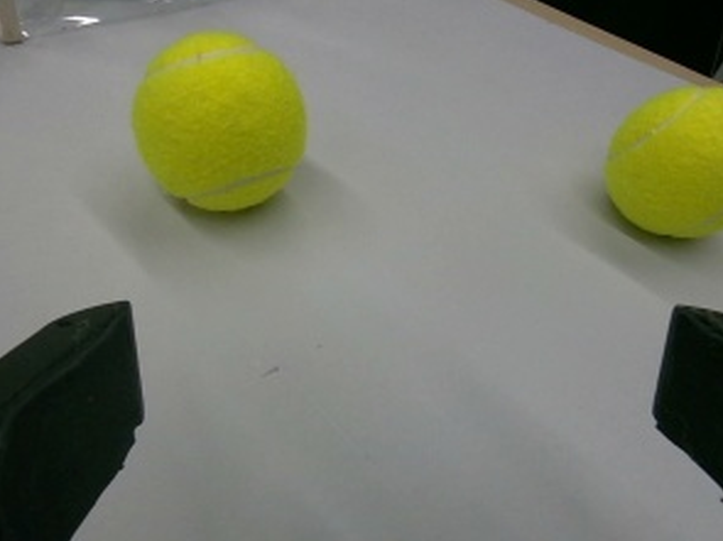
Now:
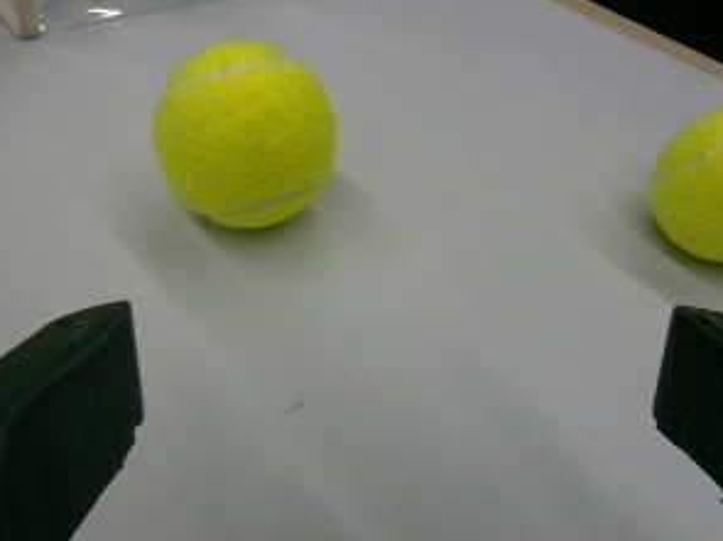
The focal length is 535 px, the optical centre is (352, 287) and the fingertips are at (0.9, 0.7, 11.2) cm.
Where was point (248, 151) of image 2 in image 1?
[222, 132]
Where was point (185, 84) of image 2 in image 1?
[161, 72]
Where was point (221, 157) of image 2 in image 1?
[197, 139]
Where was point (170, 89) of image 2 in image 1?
[147, 77]
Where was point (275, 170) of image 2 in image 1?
[248, 150]
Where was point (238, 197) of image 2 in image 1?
[214, 177]
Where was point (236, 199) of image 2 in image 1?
[212, 179]
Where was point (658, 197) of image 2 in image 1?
[611, 176]
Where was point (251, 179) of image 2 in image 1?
[225, 159]
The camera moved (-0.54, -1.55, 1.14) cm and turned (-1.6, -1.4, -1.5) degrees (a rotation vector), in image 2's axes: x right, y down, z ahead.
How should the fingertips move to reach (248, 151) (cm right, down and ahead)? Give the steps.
Match in image 1: (222, 132)
Lens distortion: small
Corrected for the turn = (222, 132) rotated by (1.6, 1.4, 1.5) degrees = (239, 113)
Disparity in y = 113 - 151 = -38 px
Pixels from centre = 113 - 287 = -174 px
Depth = (focal length * move down - pixels from centre * move ahead) / disparity = (535 * (-1.55) - (-174) * 1.14) / (-38) = (-829.25 - (-198.36)) / (-38) = -630.89 / (-38) = 16.6 cm
Right of the camera = (x - centre x) * depth / focal length = (248 - 352) * 16.6 / 535 = -3.2 cm
Down from the camera = (y - centre y) * depth / focal length = (151 - 287) * 16.6 / 535 = -4.2 cm
From the fingertips = (right, down, depth) - fingertips = (-3.2, -4.2, 16.6) - (0.9, 0.7, 11.2) = (-4.1, -4.9, 5.4) cm
Would closing now pinch that exact spot? no
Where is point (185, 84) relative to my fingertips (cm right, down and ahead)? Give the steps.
Match in image 1: (161, 72)
Lens distortion: small
Corrected for the turn = (161, 72) rotated by (1.6, 1.4, 1.5) degrees = (179, 52)
Disparity in y = 52 - 84 = -32 px
Pixels from centre = 52 - 287 = -235 px
Depth = (focal length * move down - pixels from centre * move ahead) / disparity = (535 * (-1.55) - (-235) * 1.14) / (-32) = (-829.25 - (-267.9)) / (-32) = -561.35 / (-32) = 17.5 cm
Right of the camera = (x - centre x) * depth / focal length = (185 - 352) * 17.5 / 535 = -5.5 cm
Down from the camera = (y - centre y) * depth / focal length = (84 - 287) * 17.5 / 535 = -6.6 cm
From the fingertips = (right, down, depth) - fingertips = (-5.5, -6.6, 17.5) - (0.9, 0.7, 11.2) = (-6.4, -7.3, 6.3) cm
Would closing now pinch that exact spot? no
